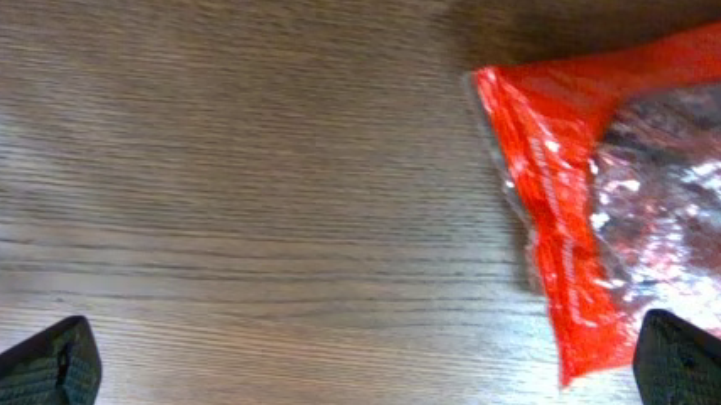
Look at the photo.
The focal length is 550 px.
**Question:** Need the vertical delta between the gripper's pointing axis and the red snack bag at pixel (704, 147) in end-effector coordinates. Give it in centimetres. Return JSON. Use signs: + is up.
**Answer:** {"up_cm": 1.3}

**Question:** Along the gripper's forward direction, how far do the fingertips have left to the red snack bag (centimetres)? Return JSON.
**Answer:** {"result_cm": 5.2}

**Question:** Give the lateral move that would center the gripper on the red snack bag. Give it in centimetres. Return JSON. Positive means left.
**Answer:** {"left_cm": -8.4}

